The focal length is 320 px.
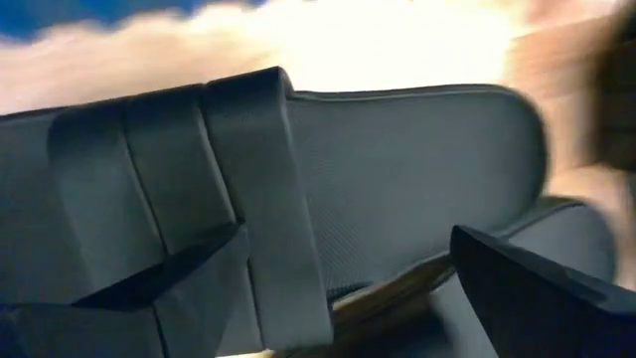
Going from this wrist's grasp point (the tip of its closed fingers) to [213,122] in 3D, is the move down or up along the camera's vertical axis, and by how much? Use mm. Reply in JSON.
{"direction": "up", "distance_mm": 37}

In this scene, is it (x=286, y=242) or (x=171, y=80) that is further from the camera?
(x=171, y=80)

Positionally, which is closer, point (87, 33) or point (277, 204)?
point (277, 204)

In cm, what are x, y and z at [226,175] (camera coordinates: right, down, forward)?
(-3.1, -0.2, 10.4)

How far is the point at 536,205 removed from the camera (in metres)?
0.184

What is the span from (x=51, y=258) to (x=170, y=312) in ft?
0.307

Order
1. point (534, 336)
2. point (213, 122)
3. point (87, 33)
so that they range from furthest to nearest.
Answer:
point (87, 33)
point (213, 122)
point (534, 336)

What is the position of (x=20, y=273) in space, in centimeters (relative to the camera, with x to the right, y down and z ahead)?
(-11.5, 3.5, 12.2)

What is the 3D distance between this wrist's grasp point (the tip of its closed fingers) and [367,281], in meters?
0.058

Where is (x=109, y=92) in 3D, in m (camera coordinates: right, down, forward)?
(-0.106, -0.045, 0.160)

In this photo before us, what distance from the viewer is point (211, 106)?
0.327ft

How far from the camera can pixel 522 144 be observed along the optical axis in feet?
0.575

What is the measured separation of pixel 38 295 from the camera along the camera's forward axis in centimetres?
12.3

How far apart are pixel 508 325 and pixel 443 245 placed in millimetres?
89

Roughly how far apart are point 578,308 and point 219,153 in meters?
0.097

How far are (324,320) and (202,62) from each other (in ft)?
0.461

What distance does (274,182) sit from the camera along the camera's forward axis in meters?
0.105

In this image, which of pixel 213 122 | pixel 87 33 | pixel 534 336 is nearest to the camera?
pixel 534 336

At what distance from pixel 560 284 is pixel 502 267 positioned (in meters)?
0.016

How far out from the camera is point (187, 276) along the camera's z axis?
0.223 ft

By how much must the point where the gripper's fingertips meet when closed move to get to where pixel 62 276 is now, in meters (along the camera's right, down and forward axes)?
(-0.108, 0.017, 0.011)

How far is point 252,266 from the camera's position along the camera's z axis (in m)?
0.110

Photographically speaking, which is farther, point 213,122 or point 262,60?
point 262,60

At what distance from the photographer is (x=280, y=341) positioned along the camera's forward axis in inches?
4.59

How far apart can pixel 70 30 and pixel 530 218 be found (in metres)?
0.254

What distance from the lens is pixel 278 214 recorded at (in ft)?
0.352

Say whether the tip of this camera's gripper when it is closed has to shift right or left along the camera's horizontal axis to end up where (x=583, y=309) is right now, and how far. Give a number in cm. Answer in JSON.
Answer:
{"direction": "right", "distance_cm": 3.9}
